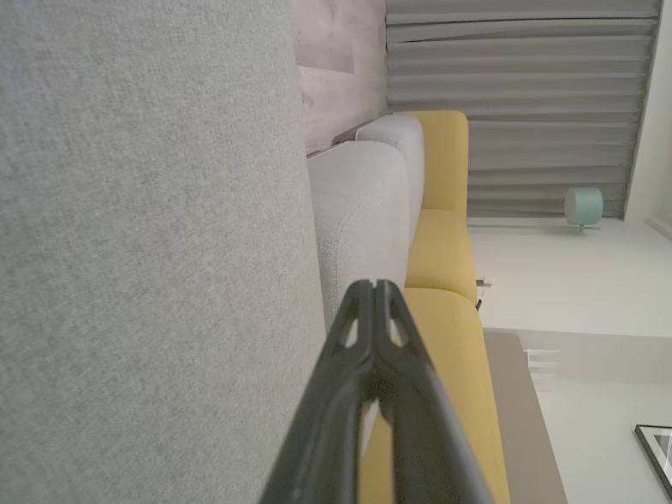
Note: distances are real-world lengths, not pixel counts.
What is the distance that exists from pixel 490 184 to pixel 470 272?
1.907m

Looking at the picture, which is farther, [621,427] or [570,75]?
[570,75]

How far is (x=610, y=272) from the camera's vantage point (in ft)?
8.066

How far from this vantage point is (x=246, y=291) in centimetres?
23.9

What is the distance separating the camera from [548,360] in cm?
187.1

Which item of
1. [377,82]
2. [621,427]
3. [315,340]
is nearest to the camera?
[315,340]

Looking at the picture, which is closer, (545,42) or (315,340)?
(315,340)

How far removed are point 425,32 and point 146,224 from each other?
11.795ft

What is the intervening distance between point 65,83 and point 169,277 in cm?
7.7

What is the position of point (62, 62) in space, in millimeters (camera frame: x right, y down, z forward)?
(-81, -56, 130)

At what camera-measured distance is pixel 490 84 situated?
327.1cm

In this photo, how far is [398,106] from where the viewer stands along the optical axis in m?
3.473

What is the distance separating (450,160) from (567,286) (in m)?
1.117

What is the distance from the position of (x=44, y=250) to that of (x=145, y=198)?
44mm

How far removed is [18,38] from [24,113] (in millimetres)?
20

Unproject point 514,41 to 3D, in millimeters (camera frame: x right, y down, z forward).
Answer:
(1365, -1621, 3120)

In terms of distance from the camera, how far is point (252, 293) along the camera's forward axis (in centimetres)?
24.6

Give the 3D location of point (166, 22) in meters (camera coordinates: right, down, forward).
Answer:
(-0.069, -0.093, 0.175)

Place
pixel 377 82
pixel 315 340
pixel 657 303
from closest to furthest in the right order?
pixel 315 340, pixel 657 303, pixel 377 82

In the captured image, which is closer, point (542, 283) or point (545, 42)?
point (542, 283)

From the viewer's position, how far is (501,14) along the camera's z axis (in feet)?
10.076

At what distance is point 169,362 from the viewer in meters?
0.176

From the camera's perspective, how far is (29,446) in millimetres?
120
